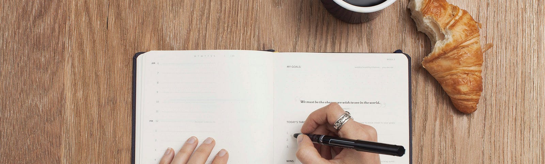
Is the black pen at (356,145) or is point (247,63) the farther one from the camera? Tell me briefly. My answer is point (247,63).
From where this photo was taken, how far away is point (259,94)? Report lengths in m. Tell me briefly. It's roughly 0.566 metres from the lens.
How much distance separates the camera from point (181,98)? Report lengths in m. Tell me briefly. 0.579 metres from the camera.
The black pen at (356,145) is how far from point (259,94)? Report lengths in m. Tell me briefly. About 0.200 metres apart.
Please give distance of point (471,34) from point (247,63). Report lengths in m. Tell me briefly. Straight line: 0.352 metres.
